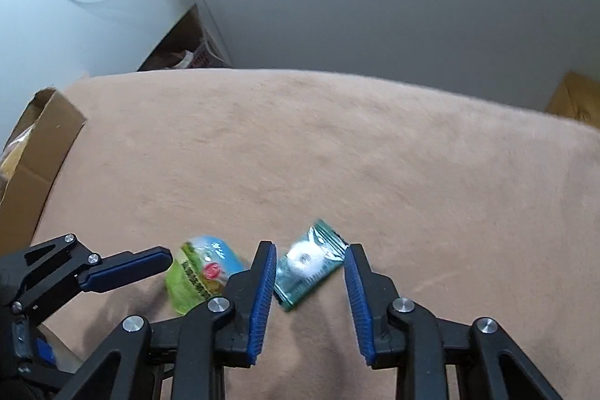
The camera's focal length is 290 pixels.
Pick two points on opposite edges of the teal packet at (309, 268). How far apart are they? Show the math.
True size ≈ 2.3 cm
Edges: (289, 248), (321, 281)
Size in pixels = √((321 − 289)² + (281 − 248)²) = 46 px
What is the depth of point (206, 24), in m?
0.70
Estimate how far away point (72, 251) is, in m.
0.12
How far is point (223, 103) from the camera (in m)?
0.21
